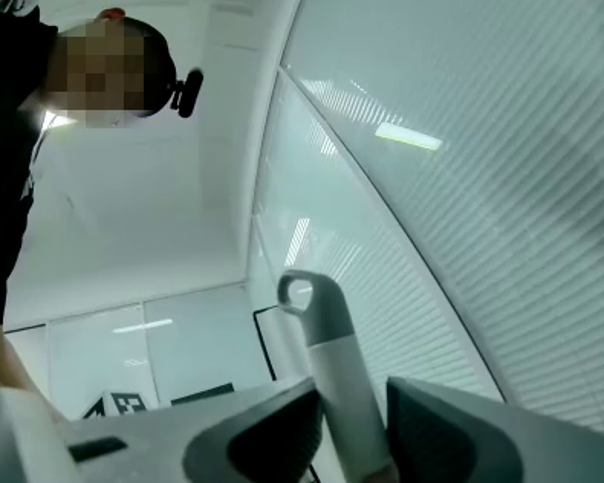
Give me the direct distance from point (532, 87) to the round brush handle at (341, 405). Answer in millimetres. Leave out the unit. 474
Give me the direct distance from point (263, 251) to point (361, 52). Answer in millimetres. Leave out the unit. 1382
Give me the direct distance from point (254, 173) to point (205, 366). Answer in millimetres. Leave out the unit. 1788
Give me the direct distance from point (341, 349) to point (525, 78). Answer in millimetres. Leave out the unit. 468
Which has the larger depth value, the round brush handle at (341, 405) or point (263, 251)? point (263, 251)
